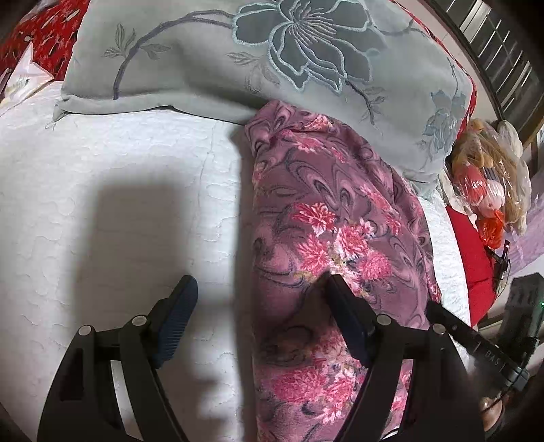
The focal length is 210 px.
Measured from the camera, the white quilted bed at 119,204 is 12.7 cm away.
Measured from the camera, the grey flowered pillow at 272,58 is 15.5 cm away.
Measured from the camera, pixel 373,190 is 16.2 cm away.
Measured from the camera, pixel 275,345 is 8.7 cm away.
Measured from the camera, pixel 183,375 is 9.1 cm away.
Measured from the camera, pixel 334,177 is 14.3 cm away.
The z-distance from the camera to pixel 113,92 is 15.1 cm.
From where the picture was taken, pixel 361,158 is about 17.7 cm away.
